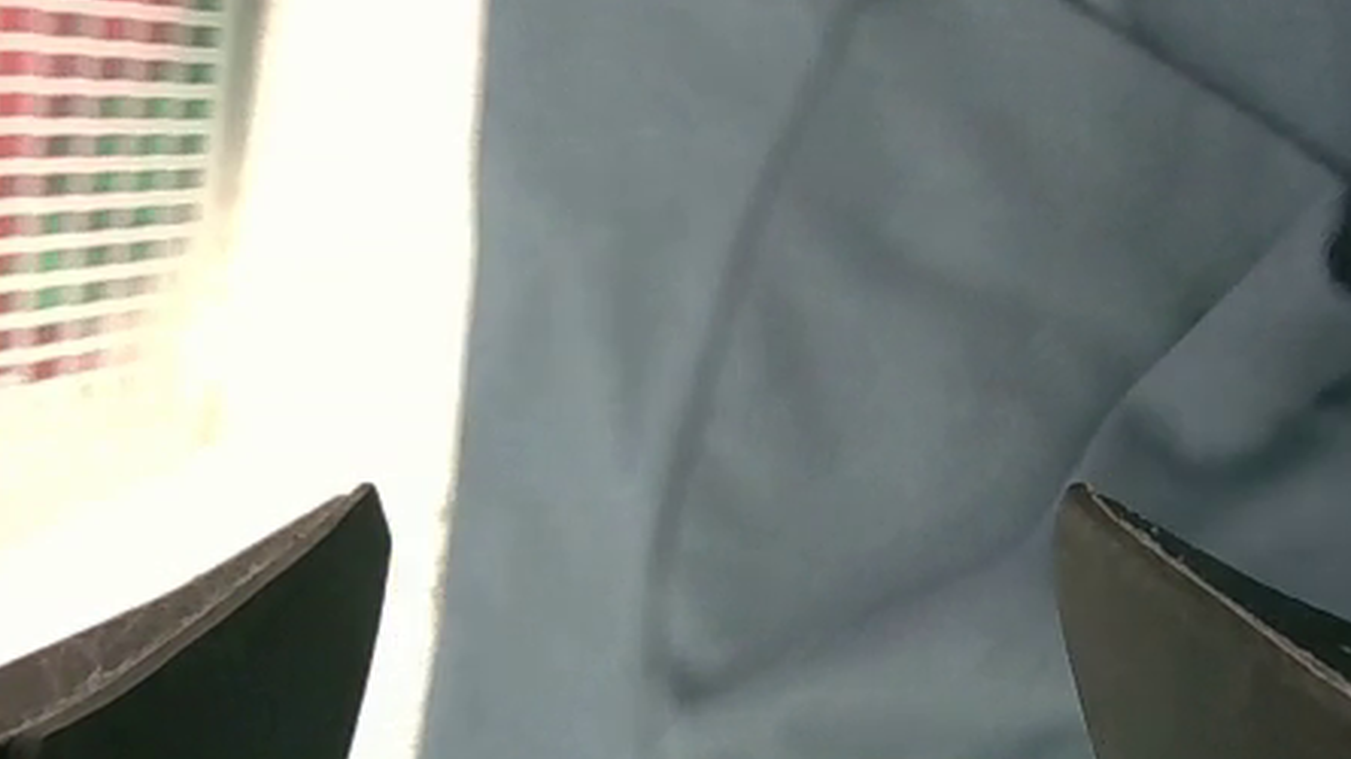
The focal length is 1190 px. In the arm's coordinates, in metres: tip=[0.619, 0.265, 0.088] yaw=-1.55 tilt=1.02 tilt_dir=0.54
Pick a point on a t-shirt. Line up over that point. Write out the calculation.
T-shirt: at (1218, 156)
Going straight down, the gripper lands at: (987, 463)
Gap right in the image ≈ 0.040 m
Gap up in the image ≈ 0.049 m
Image right, in the arm's axes = (cos(yaw), sin(yaw)) = (cos(-1.55), sin(-1.55)) = (0.021, -1.000)
Image up, in the arm's axes = (-sin(yaw), cos(yaw)) = (1.000, 0.021)
Move = gap right * image right + gap up * image up = 0.040 * (0.021, -1.000) + 0.049 * (1.000, 0.021) = (0.050, -0.039) m
New position = tip + move = (0.619, 0.265) + (0.050, -0.039) = (0.669, 0.226) m
Distance to move = sqrt(0.050^2 + (-0.039)^2) = 0.063 m
Lined up already (within 0.02 m)? 0.063 >= 0.02, so no
